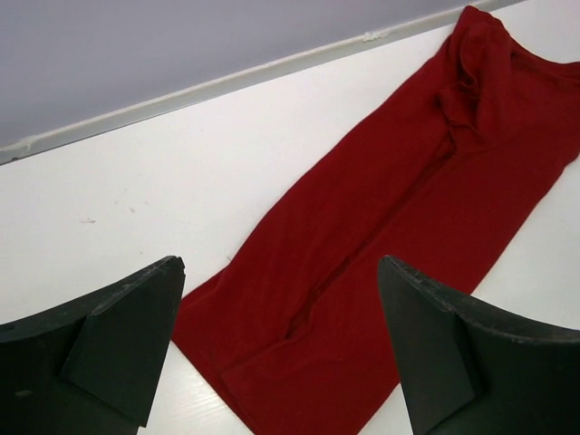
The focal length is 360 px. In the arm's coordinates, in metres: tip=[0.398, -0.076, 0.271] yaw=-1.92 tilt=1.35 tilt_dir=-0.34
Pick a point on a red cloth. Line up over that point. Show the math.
Red cloth: at (431, 185)
Where the gripper would land: (299, 344)
Offset right in the image ≈ 0.168 m
Offset up in the image ≈ 0.184 m
Image right, in the arm's axes = (cos(yaw), sin(yaw)) = (cos(-1.92), sin(-1.92)) = (-0.342, -0.940)
Image up, in the arm's axes = (-sin(yaw), cos(yaw)) = (0.940, -0.342)
Move = offset right · image right + offset up · image up = 0.168 · (-0.342, -0.940) + 0.184 · (0.940, -0.342) = (0.116, -0.221) m
Goal = tip + move = (0.398, -0.076) + (0.116, -0.221) = (0.514, -0.297) m
Distance to move = √(0.116² + (-0.221)²) = 0.250 m
Lined up already (within 0.02 m)? 0.250 ≥ 0.02, so no
